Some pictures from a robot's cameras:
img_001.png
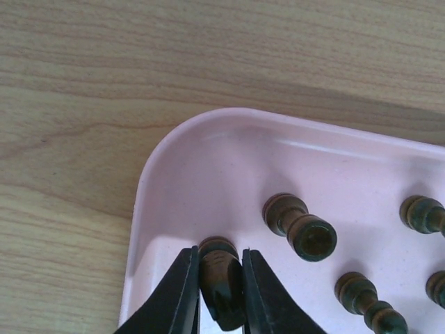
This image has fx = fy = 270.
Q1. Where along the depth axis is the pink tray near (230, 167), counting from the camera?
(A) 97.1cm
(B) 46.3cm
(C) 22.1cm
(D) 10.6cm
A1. D

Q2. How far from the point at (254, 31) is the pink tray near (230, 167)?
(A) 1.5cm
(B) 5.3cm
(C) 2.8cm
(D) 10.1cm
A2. B

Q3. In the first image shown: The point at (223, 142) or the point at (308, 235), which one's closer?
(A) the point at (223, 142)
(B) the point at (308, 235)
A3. B

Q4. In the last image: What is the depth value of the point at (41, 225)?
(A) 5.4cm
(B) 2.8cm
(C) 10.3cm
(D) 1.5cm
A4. C

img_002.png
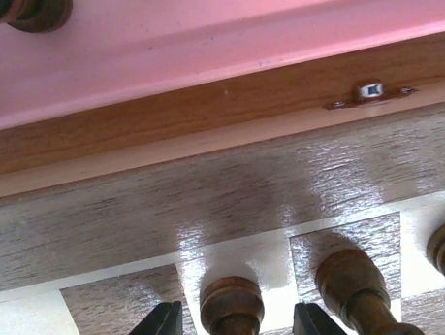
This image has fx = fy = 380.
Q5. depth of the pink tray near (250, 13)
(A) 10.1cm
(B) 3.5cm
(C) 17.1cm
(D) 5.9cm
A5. A

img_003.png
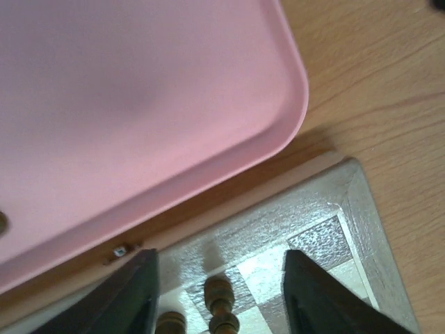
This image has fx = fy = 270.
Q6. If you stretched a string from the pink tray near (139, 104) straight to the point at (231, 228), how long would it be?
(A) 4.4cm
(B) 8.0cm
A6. B

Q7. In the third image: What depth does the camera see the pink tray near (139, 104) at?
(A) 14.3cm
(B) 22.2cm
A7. A

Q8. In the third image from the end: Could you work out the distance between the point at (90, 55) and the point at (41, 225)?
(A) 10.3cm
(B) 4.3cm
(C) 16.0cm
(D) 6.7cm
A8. D

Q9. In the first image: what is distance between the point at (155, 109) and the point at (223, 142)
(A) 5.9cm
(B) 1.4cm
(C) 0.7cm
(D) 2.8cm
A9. D

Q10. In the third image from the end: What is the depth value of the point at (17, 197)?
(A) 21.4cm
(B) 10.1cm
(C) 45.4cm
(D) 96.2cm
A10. B

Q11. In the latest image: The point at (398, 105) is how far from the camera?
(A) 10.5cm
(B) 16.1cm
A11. B

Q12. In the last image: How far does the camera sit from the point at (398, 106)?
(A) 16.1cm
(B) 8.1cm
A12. A

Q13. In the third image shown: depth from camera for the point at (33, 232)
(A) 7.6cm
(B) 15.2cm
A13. B

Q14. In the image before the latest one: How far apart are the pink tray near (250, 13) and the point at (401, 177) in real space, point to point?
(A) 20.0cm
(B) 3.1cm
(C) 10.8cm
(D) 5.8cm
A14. D

